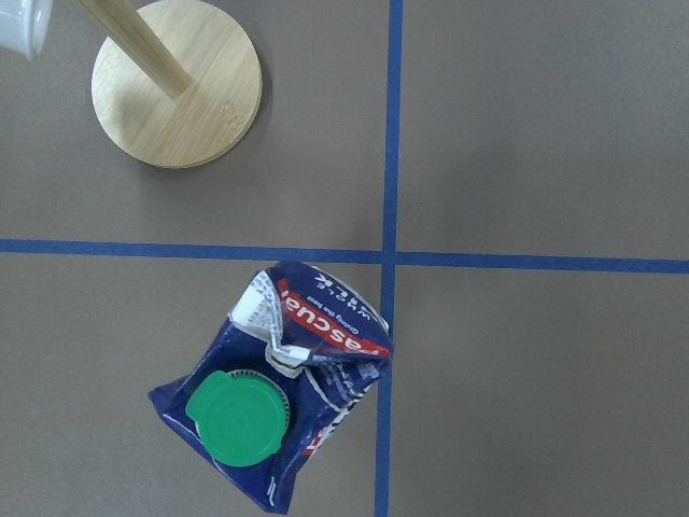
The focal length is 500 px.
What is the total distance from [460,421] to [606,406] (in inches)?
4.13

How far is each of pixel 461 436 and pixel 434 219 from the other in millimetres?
158

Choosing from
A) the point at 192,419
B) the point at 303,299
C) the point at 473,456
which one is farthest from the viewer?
the point at 473,456

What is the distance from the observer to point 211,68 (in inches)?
14.34

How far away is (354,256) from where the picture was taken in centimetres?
36.8

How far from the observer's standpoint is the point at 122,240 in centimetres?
37.4

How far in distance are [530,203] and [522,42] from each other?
120 mm

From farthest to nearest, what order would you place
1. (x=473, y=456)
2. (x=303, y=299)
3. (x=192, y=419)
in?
(x=473, y=456) → (x=303, y=299) → (x=192, y=419)

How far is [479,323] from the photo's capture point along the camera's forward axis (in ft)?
1.192

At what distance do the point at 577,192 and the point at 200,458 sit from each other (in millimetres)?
336

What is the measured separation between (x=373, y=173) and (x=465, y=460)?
21.8cm

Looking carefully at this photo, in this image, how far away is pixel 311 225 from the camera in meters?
0.370

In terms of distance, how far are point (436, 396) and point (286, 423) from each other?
0.674 ft

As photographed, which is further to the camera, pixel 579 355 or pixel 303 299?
pixel 579 355

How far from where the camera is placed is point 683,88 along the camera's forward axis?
36.7 centimetres

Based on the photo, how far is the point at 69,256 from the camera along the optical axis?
1.228 ft

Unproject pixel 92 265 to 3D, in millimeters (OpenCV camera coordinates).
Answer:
(-189, 3, 374)

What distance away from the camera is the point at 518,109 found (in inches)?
14.55

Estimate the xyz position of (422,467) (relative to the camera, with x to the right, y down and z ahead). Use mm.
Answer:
(56, 148, 360)

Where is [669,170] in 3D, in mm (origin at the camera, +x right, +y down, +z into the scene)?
(236, -66, 364)

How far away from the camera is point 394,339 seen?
0.365 metres

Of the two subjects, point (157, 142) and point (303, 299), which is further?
point (157, 142)
